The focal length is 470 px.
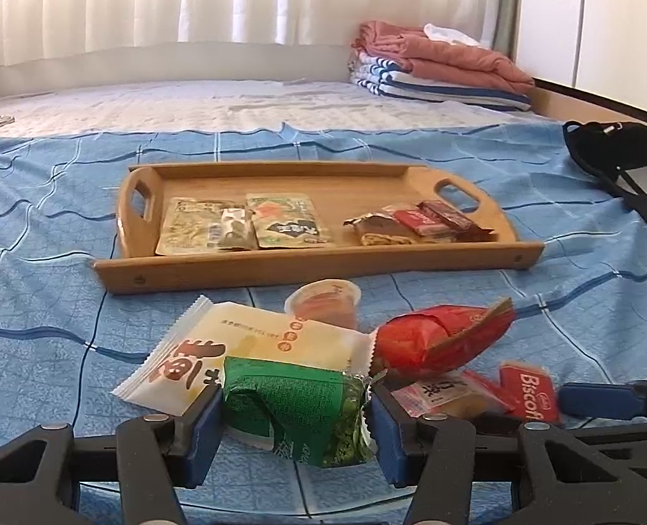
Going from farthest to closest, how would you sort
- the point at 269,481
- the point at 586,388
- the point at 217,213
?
the point at 217,213
the point at 586,388
the point at 269,481

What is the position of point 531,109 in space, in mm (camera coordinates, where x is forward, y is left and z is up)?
(1530, -760, 562)

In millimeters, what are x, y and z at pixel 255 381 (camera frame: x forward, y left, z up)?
(138, 21, -36)

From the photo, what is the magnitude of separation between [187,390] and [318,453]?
0.094 meters

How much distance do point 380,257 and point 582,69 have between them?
1.341 m

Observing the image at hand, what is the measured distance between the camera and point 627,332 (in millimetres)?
313

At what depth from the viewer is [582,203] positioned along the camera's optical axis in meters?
0.608

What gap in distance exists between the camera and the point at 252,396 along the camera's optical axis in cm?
13.6

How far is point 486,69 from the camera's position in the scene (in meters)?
1.404

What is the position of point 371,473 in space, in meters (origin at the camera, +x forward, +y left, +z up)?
(0.192, -0.022, -0.093)

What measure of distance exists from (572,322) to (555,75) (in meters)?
1.394

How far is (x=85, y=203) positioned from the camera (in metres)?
0.441

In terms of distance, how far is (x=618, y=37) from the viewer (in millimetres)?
1069

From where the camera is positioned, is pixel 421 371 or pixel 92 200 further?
pixel 92 200

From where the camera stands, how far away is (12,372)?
21.8 centimetres

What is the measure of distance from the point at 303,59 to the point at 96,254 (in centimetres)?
149.6

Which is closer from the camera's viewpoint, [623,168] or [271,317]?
[271,317]

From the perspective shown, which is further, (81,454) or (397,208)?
(397,208)

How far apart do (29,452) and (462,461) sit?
0.087 metres

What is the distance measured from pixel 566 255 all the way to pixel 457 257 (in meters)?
0.154

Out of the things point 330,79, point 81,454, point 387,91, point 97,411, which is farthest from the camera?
point 330,79

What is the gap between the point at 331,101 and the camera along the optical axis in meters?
1.258

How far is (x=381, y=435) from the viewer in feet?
0.366
